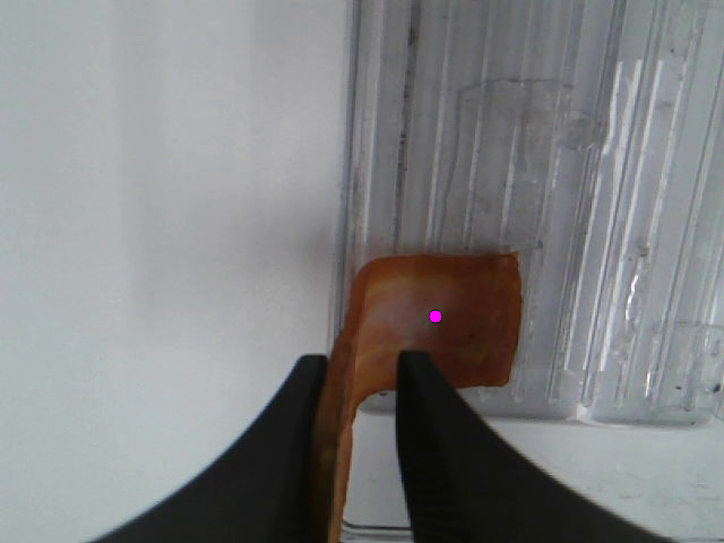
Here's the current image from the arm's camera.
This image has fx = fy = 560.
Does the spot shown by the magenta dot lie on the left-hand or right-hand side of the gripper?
Right

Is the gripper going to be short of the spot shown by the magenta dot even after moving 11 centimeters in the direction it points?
No

